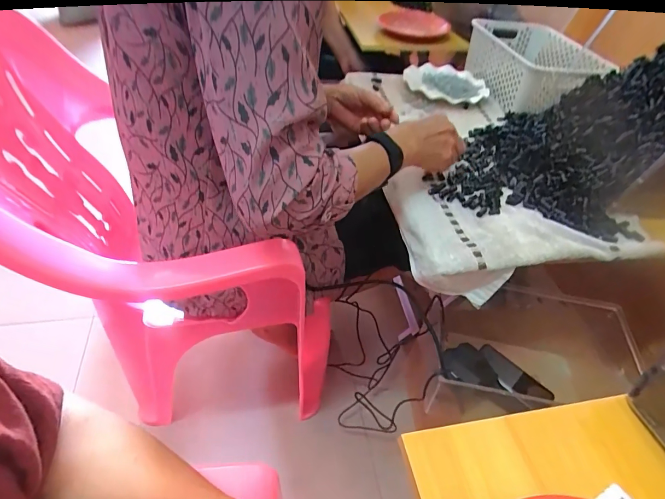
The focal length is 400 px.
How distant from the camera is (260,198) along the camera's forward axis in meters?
0.40

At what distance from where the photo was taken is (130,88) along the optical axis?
0.43m

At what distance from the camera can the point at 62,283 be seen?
1.406 ft

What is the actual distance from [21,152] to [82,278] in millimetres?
265

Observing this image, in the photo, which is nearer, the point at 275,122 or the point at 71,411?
the point at 71,411

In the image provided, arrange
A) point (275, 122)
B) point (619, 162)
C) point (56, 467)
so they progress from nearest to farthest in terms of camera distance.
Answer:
point (56, 467), point (275, 122), point (619, 162)

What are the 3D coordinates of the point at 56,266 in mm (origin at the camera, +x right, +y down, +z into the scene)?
(-290, 18, 423)

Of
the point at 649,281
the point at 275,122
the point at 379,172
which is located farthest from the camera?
the point at 649,281

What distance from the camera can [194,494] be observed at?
27.7cm

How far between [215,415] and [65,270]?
21.89 inches

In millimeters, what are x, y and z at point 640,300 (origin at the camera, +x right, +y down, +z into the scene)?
(574, 94, 750)

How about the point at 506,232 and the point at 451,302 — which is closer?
the point at 506,232

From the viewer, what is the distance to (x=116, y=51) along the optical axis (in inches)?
16.15

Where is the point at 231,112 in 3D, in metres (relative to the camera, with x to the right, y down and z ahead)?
(-0.095, -0.128, 0.378)

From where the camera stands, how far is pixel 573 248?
0.54 meters

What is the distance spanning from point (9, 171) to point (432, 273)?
56.1 centimetres

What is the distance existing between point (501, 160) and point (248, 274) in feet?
1.57

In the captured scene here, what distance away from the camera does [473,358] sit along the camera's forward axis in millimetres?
640

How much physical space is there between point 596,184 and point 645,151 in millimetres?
84

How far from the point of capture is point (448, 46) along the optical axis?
1054mm

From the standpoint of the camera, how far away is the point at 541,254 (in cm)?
53.0

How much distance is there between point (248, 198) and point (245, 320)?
299 millimetres

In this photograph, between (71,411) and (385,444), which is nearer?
(71,411)
